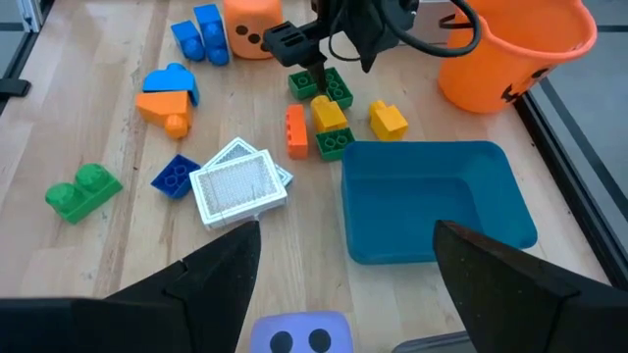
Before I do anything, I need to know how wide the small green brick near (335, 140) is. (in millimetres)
45 millimetres
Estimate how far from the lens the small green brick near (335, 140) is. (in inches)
16.2 inches
